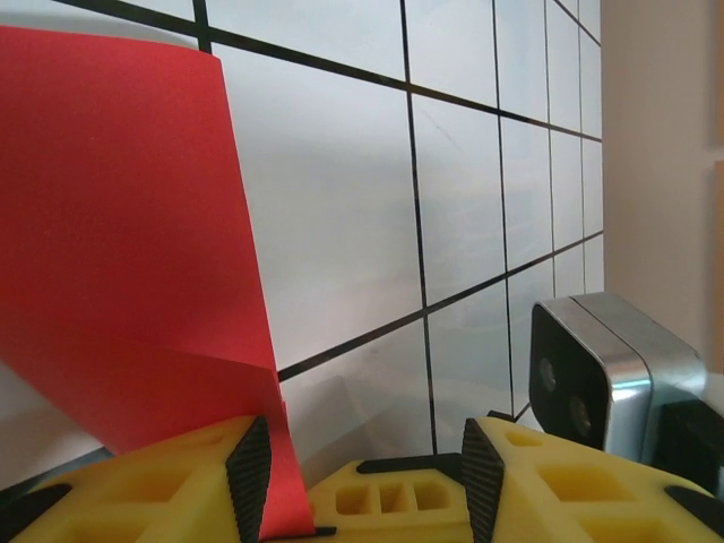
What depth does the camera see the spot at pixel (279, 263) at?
Approx. 14.0 cm.
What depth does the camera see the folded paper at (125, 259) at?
Approx. 9.9 cm.
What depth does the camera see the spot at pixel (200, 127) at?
Approx. 11.3 cm.
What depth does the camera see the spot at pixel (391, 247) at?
Approx. 18.6 cm.
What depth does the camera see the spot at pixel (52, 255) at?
Approx. 8.8 cm.
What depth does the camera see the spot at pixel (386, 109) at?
Approx. 18.1 cm.
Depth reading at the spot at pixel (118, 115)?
Approx. 9.6 cm.
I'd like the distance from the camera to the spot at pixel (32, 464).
Approx. 9.1 cm.
